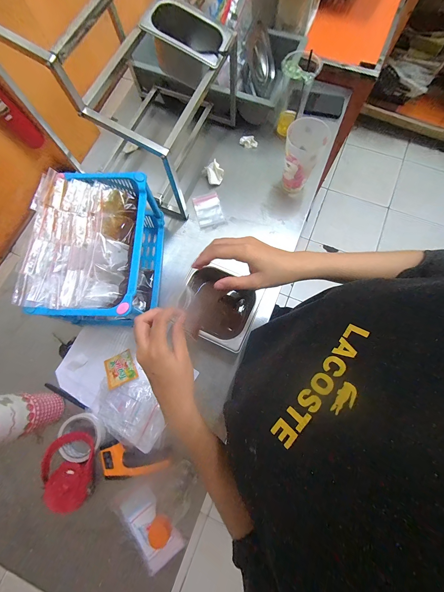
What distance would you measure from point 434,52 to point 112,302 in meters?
1.978

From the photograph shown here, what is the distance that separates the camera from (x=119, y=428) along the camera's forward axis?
1.783ft

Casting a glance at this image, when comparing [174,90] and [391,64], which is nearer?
[174,90]

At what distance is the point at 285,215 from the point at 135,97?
0.629 meters

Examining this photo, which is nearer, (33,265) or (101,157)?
(33,265)

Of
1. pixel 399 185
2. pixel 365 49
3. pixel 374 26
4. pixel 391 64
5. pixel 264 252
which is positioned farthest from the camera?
pixel 399 185

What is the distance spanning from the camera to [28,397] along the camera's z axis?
0.490m

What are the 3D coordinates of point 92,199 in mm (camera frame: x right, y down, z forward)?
(-277, -205, 522)

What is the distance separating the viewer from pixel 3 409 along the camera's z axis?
0.421 metres

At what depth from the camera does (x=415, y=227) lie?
1.685 m

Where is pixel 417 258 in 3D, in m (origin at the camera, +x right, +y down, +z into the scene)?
(0.283, -0.054, 0.353)

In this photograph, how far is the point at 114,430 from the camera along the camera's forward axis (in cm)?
54.1

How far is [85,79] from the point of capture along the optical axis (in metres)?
0.750

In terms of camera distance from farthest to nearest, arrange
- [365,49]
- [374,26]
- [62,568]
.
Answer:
[365,49]
[374,26]
[62,568]

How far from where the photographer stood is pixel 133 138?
0.472 metres

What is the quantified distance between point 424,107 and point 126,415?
2.078 metres

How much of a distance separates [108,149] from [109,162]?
3.6cm

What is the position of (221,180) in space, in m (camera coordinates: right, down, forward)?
(-0.001, -0.339, 0.719)

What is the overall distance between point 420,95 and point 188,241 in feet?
5.706

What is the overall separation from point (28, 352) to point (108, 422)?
552 millimetres

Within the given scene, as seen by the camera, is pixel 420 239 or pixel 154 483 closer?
pixel 154 483

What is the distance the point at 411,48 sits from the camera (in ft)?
4.067

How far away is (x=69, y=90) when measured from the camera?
16.84 inches
